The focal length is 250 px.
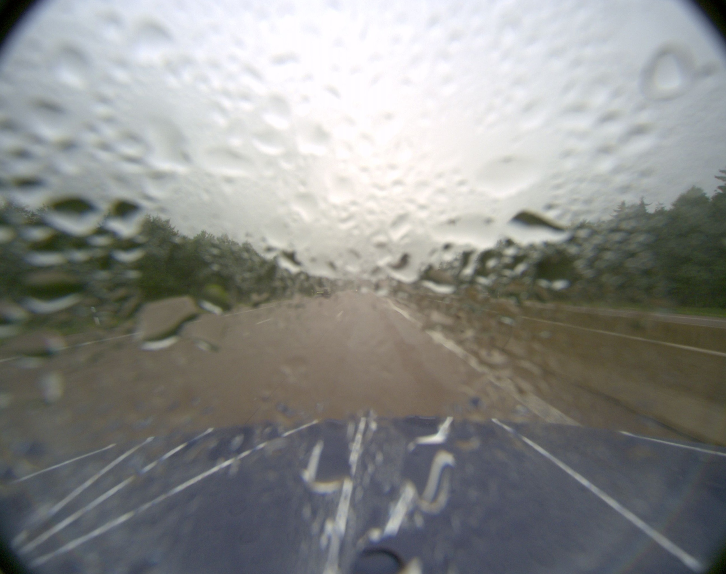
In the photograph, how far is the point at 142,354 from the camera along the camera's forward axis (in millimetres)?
7117

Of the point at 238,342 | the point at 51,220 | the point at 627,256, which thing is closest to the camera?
the point at 238,342

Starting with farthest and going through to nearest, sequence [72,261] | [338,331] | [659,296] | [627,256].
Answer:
1. [627,256]
2. [659,296]
3. [72,261]
4. [338,331]

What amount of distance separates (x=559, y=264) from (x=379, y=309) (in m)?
55.8

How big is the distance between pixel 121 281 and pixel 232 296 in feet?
70.9

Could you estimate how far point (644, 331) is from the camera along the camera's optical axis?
5.01m

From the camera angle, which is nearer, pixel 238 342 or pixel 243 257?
pixel 238 342

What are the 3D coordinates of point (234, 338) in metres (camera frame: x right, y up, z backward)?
(-4.47, -1.69, -8.80)

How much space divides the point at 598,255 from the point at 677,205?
13867 millimetres

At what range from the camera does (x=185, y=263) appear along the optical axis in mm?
40468

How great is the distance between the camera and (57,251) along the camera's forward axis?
23.7 m

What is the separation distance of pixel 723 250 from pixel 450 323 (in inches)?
1800

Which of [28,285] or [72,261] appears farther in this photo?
[72,261]

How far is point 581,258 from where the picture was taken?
4951cm

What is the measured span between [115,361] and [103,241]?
3355cm

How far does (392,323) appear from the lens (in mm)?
11083

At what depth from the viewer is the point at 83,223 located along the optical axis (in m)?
33.6

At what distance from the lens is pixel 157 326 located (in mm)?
12834

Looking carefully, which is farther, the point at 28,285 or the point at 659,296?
the point at 659,296

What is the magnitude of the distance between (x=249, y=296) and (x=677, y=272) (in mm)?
72169

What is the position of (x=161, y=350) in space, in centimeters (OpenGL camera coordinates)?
(-595, -176, -746)

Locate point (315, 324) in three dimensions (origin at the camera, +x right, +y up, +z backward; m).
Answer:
(-2.28, -1.61, -11.83)

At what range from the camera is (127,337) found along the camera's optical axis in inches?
394
